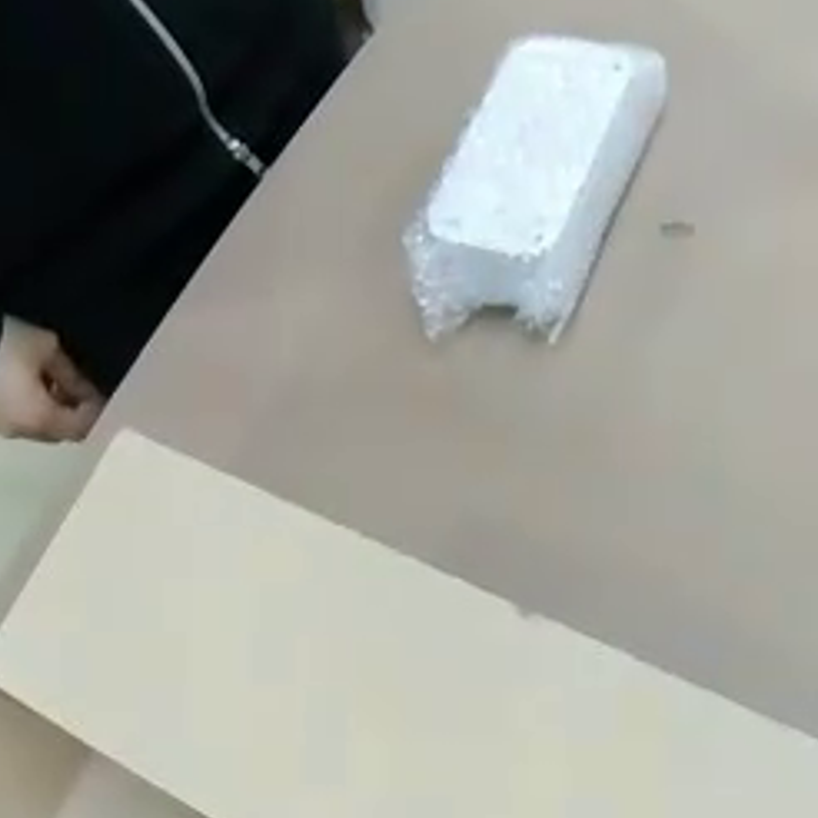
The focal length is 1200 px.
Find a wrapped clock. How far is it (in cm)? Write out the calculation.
Location: (537, 184)
Edges: (453, 154), (610, 225)
Span in pixels = √((610 − 453)² + (225 − 154)²) = 172 px
Physical span ≈ 8.7 cm
Depth = focal length × physical span ÷ span in pixels = 1200 × 8.7 ÷ 172 = 60.7 cm
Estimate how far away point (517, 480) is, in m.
0.565
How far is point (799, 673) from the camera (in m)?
0.514
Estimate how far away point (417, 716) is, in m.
0.422
